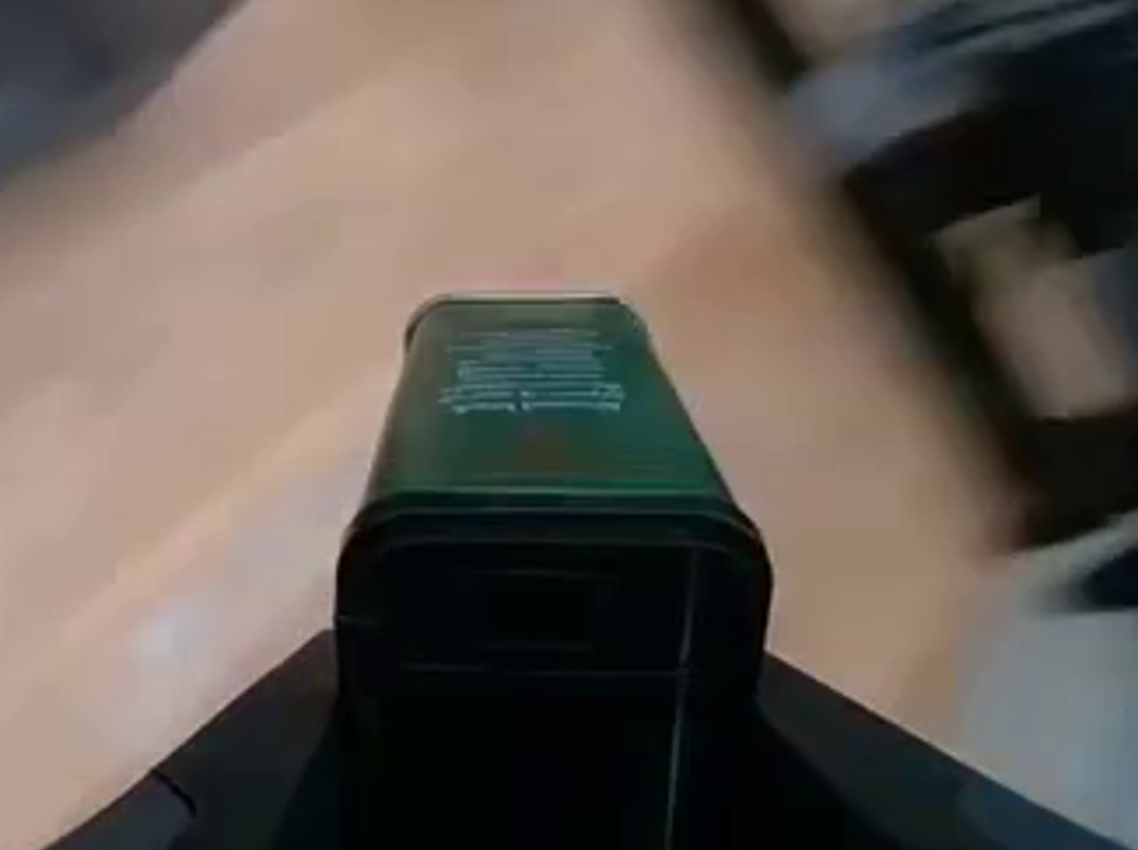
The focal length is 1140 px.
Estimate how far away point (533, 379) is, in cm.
10.9
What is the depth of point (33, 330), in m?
0.371
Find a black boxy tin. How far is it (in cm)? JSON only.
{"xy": [554, 561], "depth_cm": 7.9}
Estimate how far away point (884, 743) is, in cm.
7.8
